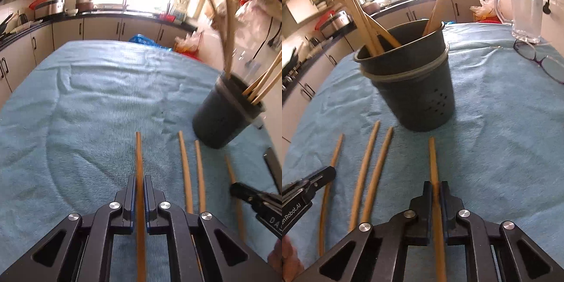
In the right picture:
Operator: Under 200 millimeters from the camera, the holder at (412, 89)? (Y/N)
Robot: Y
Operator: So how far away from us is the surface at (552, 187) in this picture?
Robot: Approximately 91 millimeters.
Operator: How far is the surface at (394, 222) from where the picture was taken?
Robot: 64 millimeters from the camera.
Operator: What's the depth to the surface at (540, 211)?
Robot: Maybe 86 millimeters.
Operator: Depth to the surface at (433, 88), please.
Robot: Estimated at 115 millimeters.
